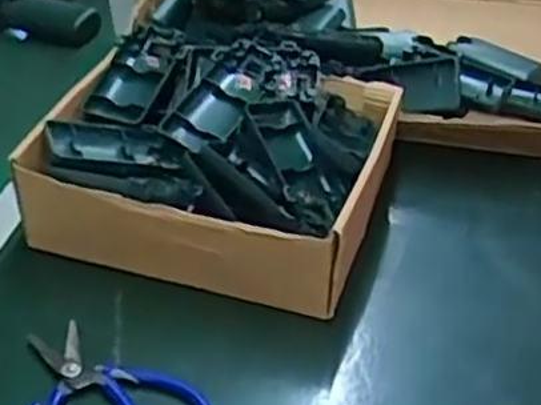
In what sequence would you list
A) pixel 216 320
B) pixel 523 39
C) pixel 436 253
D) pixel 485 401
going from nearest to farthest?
1. pixel 485 401
2. pixel 216 320
3. pixel 436 253
4. pixel 523 39

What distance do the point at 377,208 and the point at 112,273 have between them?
18.9 cm

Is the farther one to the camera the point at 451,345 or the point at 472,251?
the point at 472,251

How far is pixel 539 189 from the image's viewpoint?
2.009 ft

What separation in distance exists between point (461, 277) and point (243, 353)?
15.4 cm

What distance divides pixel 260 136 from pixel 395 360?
0.532 ft

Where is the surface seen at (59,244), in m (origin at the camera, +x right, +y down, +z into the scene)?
(-0.133, 0.026, 0.530)

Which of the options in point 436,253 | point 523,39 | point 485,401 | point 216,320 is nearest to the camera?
point 485,401

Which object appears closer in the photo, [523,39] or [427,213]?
[427,213]

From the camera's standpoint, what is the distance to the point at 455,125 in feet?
1.950

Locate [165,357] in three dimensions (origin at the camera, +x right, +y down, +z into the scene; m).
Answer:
(-0.059, 0.088, 0.472)

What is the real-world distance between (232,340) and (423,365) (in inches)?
4.43

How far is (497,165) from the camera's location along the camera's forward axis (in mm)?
634

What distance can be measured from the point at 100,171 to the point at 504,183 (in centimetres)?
30.6

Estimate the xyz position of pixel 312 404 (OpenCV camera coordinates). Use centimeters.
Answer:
(2.3, 11.1, 45.3)

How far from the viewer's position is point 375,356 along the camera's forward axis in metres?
0.479

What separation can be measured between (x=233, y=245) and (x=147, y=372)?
0.084 meters

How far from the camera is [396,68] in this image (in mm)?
638

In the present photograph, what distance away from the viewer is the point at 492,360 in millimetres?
476

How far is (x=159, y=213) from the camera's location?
480 millimetres

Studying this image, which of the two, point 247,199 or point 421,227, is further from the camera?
point 421,227

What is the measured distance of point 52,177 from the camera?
1.625 ft

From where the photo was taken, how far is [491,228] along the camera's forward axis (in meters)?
0.567
